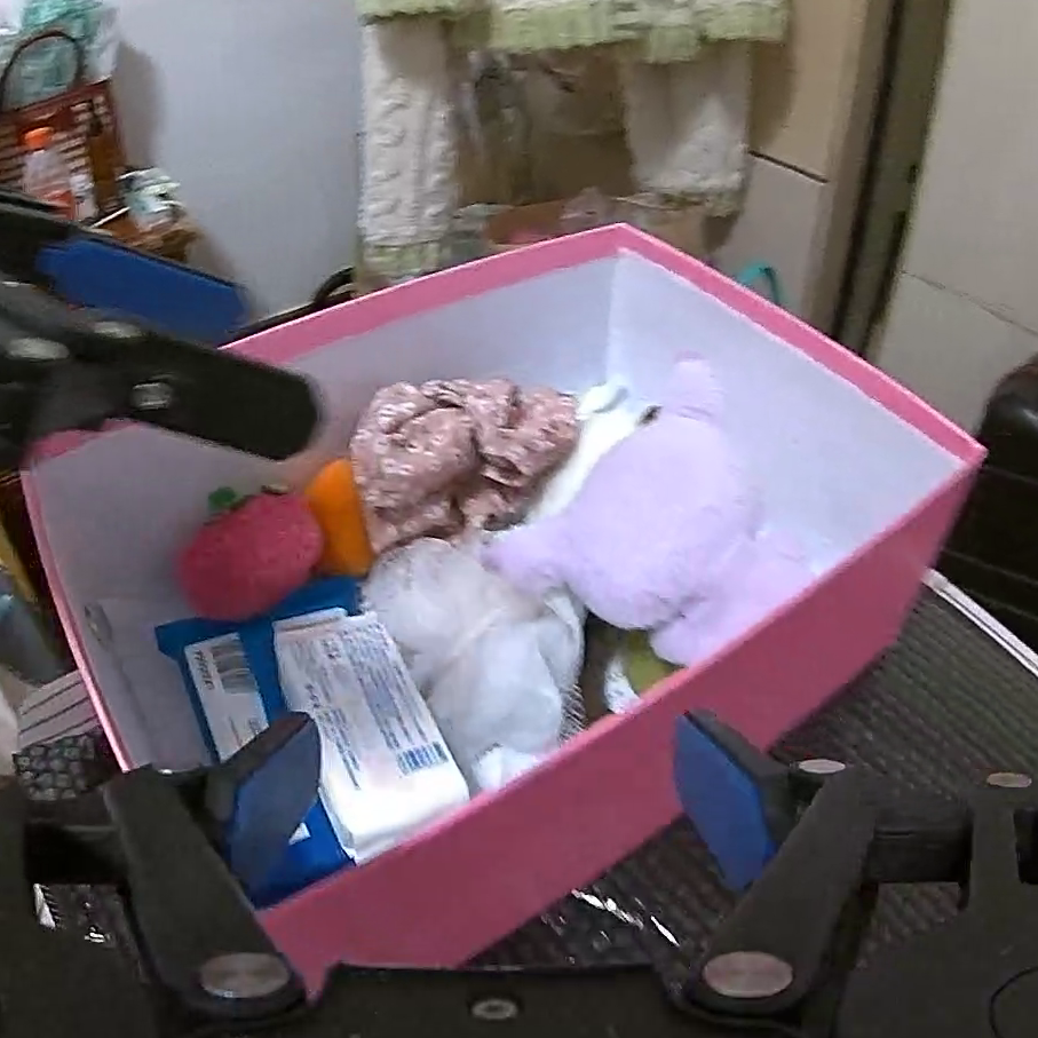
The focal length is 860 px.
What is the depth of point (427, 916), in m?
0.201
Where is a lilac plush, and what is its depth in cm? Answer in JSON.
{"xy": [656, 535], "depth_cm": 27.2}
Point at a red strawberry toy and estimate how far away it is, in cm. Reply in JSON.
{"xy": [250, 552], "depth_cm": 31.3}
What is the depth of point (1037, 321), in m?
0.832
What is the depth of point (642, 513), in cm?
27.4
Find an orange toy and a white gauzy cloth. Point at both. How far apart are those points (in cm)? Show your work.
Orange toy: at (341, 517), depth ~ 33.7 cm
White gauzy cloth: at (496, 649), depth ~ 29.7 cm
Gap across the image ~ 7.7 cm
Depth gap = 33.7 - 29.7 = 4.0 cm
Distance = sqrt(gap across the image**2 + depth gap**2) = sqrt(7.7**2 + 4.0**2) = 8.7 cm
